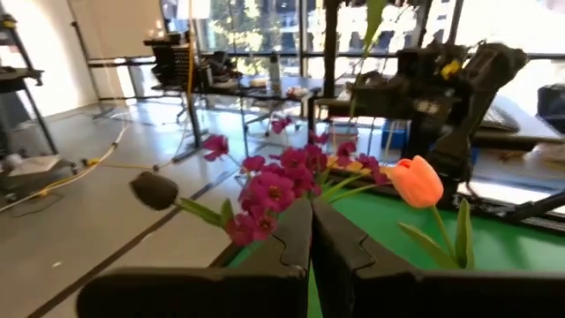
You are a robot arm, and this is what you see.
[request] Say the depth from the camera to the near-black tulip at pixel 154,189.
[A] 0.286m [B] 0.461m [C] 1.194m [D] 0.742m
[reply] A
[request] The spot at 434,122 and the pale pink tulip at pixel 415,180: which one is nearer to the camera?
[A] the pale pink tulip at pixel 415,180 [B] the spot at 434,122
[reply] A
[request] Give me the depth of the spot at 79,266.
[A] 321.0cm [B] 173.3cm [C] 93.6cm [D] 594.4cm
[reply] B
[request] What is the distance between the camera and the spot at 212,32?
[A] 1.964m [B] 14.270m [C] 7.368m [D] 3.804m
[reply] D
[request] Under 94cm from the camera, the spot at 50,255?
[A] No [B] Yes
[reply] A
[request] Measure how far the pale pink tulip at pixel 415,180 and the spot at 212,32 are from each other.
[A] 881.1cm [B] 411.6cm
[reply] B
